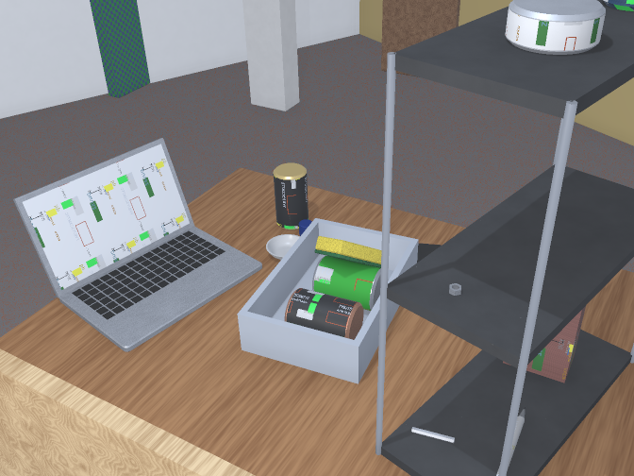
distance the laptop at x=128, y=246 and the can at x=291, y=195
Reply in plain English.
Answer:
The straight-line distance between the laptop at x=128, y=246 and the can at x=291, y=195 is 1.1 feet.
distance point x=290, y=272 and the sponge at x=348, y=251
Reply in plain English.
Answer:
The straight-line distance between point x=290, y=272 and the sponge at x=348, y=251 is 0.4 feet.
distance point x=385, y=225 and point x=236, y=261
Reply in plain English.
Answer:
The straight-line distance between point x=385, y=225 and point x=236, y=261 is 2.0 feet.
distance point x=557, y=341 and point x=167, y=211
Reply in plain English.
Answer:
The straight-line distance between point x=557, y=341 and point x=167, y=211 is 2.5 feet.
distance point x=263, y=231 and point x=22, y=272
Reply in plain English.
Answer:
The straight-line distance between point x=263, y=231 and point x=22, y=272 is 5.6 feet.
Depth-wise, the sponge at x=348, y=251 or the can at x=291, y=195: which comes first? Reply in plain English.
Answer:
Looking at the sponge at x=348, y=251 and the can at x=291, y=195, what sits nearer the lens is the sponge.
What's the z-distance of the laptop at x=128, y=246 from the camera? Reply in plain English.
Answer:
The camera is separated from the laptop at x=128, y=246 by 4.3 feet.
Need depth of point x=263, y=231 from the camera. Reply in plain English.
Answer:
The depth of point x=263, y=231 is 4.6 feet.
